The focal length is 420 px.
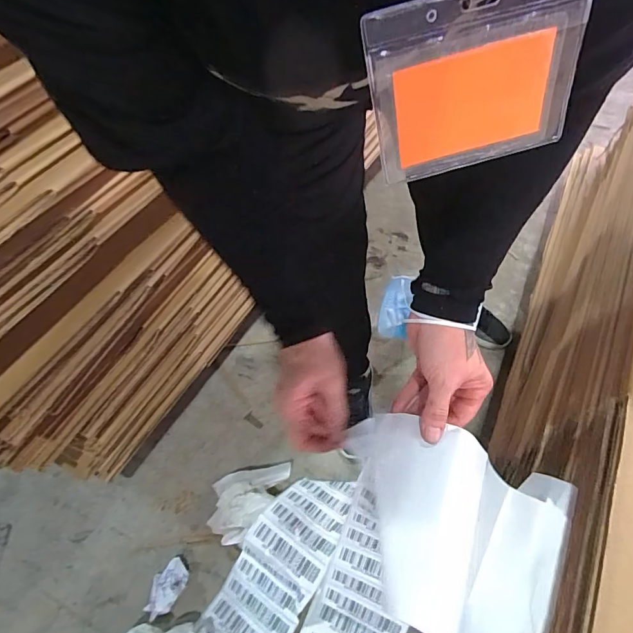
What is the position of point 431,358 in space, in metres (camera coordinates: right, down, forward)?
(0.102, 0.036, 0.356)

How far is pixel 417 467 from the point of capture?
14.16 inches

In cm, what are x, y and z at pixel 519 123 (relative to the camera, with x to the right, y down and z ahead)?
(10.7, -10.2, 20.6)

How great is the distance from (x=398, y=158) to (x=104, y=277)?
2.052 ft

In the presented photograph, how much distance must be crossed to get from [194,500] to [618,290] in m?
0.879

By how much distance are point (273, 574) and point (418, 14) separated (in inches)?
32.90

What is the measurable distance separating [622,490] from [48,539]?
1.019m

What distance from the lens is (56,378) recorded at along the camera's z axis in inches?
26.98

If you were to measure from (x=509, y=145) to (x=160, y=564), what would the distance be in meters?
0.948

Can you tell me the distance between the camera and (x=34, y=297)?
24.51 inches

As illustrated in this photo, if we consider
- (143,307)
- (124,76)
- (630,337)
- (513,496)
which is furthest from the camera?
(143,307)

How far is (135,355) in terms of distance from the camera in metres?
0.826

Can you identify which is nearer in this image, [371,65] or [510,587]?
[371,65]

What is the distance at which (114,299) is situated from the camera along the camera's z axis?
0.722m

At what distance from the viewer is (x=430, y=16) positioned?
0.552 feet

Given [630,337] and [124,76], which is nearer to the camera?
[124,76]

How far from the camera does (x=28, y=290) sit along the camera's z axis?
24.11 inches

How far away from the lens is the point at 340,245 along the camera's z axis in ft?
2.033

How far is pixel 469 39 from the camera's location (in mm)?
176

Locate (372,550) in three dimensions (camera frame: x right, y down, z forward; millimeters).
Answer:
(96, 378, 676)

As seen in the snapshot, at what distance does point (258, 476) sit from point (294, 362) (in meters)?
0.547

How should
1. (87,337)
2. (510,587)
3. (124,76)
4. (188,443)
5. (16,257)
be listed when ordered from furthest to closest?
1. (188,443)
2. (87,337)
3. (16,257)
4. (510,587)
5. (124,76)

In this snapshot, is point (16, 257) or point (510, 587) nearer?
point (510, 587)
